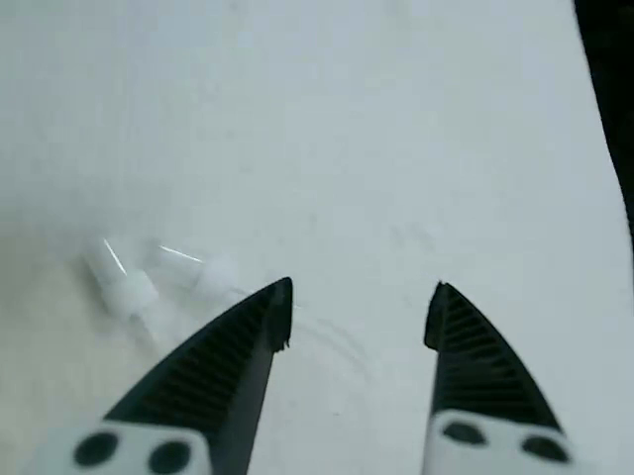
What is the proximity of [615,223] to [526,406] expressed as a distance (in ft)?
1.12

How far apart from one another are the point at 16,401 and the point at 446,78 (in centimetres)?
33.2

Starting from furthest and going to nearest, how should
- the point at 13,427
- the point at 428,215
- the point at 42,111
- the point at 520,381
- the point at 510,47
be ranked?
the point at 510,47
the point at 428,215
the point at 42,111
the point at 13,427
the point at 520,381

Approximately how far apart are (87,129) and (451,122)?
0.782 ft

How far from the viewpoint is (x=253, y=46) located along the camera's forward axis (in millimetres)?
290

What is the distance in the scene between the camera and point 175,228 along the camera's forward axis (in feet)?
0.79

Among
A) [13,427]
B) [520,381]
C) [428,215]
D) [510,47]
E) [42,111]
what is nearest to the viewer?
[520,381]

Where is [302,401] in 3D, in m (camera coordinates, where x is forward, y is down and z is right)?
(0.237, 0.087, -0.012)

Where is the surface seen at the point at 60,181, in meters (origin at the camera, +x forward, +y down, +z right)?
(0.229, -0.029, -0.135)

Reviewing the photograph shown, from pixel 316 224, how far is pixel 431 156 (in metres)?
0.10

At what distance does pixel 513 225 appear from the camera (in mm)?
324

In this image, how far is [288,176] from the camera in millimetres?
270

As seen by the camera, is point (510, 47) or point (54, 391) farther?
point (510, 47)

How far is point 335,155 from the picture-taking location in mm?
285

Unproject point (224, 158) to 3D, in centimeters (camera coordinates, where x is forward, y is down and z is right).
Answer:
(26.0, -4.6, -5.9)

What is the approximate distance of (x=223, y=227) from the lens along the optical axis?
0.814 feet

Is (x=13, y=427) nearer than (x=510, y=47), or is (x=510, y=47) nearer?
(x=13, y=427)

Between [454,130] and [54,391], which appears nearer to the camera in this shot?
[54,391]

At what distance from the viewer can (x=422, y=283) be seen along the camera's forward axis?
0.922 ft

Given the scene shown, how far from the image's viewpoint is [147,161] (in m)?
0.24

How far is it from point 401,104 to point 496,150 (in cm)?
8.3

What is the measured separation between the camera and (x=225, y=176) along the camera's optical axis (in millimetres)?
257

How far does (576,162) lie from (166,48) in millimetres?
319
